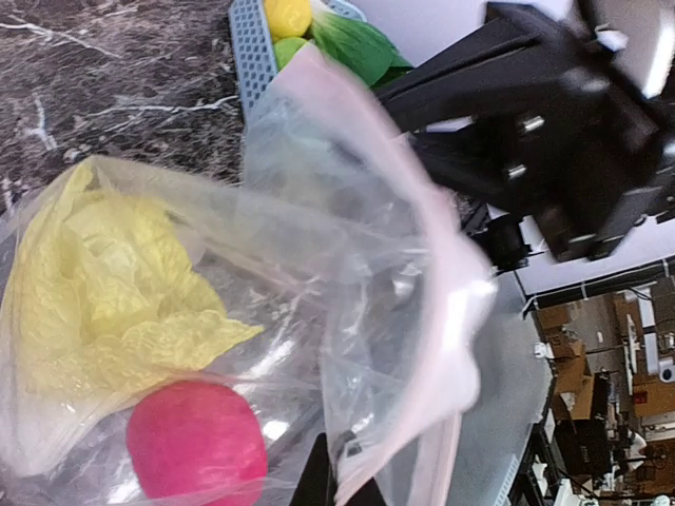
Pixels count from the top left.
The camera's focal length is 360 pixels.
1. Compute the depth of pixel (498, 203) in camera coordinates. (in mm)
124 mm
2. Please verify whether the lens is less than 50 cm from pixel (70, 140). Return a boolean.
true
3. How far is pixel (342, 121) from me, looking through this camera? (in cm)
10.9 cm
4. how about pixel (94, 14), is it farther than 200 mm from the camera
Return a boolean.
true
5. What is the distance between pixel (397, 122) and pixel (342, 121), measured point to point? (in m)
0.017 m
